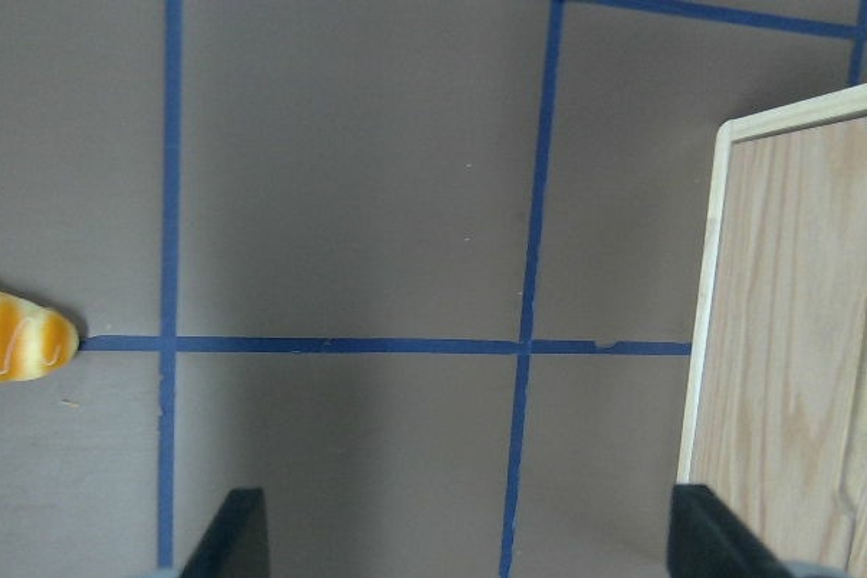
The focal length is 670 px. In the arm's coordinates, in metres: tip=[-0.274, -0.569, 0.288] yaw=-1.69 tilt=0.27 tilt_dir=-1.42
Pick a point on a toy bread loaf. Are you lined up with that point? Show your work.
Toy bread loaf: at (2, 337)
Going straight down, the gripper lands at: (332, 343)
Gap right in the image: about -0.188 m
Gap up in the image: about 0.015 m
Image right, in the arm's axes = (cos(yaw), sin(yaw)) = (cos(-1.69), sin(-1.69)) = (-0.119, -0.993)
Image up, in the arm's axes = (-sin(yaw), cos(yaw)) = (0.993, -0.119)
Move = gap right * image right + gap up * image up = -0.188 * (-0.119, -0.993) + 0.015 * (0.993, -0.119) = (0.037, 0.185) m
Target = tip + move = (-0.274, -0.569) + (0.037, 0.185) = (-0.237, -0.384) m
Distance to move = sqrt(0.037^2 + 0.185^2) = 0.189 m
Lined up (within 0.02 m)? 0.189 >= 0.02, so no
